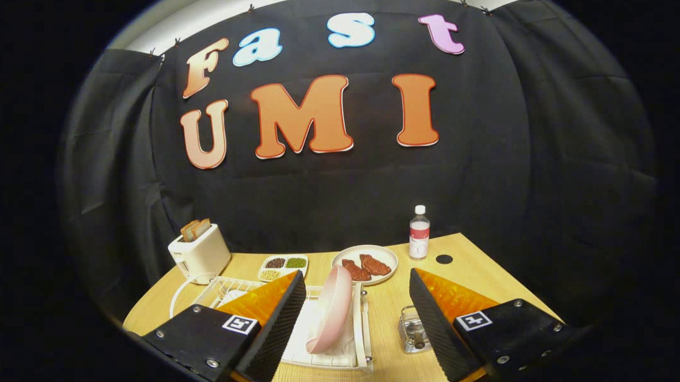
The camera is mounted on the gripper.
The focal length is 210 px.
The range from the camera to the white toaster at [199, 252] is 46.9 cm.
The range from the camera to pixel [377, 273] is 51.5 cm.
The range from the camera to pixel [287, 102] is 63.4 cm.
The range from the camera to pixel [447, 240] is 66.2 cm.
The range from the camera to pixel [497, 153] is 61.4 cm.
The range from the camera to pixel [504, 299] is 29.7 cm.
